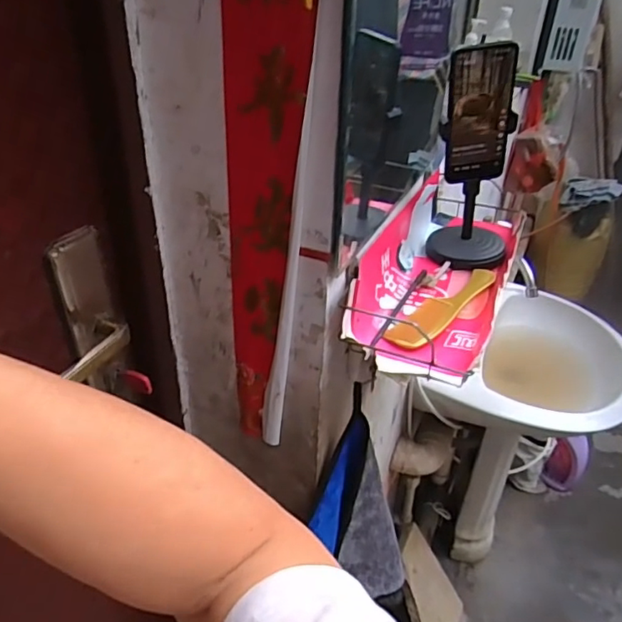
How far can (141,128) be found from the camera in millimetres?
525

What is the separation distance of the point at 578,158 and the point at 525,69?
0.775 metres

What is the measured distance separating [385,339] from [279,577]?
40.0cm

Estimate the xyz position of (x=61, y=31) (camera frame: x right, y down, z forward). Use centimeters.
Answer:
(-20.7, -23.2, 45.2)

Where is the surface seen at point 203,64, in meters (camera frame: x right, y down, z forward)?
(-0.095, -0.218, 0.482)

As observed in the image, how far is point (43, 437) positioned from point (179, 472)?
60mm

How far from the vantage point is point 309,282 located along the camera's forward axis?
21.79 inches

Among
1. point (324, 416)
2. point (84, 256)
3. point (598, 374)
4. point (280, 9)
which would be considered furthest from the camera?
point (598, 374)

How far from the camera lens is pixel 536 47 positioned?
1815mm

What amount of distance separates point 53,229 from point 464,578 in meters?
1.585

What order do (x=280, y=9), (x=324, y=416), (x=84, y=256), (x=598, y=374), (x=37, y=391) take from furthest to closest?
(x=598, y=374), (x=324, y=416), (x=84, y=256), (x=280, y=9), (x=37, y=391)

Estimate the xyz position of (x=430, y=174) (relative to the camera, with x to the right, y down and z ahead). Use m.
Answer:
(0.182, -0.208, 0.831)

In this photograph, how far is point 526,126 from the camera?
78.09 inches

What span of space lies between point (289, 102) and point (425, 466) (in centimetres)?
97.9

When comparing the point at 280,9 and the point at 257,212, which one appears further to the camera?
the point at 257,212

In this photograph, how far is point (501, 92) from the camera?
25.54 inches

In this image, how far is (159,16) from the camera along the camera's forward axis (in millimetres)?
474

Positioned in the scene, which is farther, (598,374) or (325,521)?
(598,374)

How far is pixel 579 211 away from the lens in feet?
8.112

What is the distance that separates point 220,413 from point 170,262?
21.4 cm

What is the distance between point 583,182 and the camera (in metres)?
2.501

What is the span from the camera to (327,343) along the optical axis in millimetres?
588

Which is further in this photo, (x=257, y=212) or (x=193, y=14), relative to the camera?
(x=257, y=212)
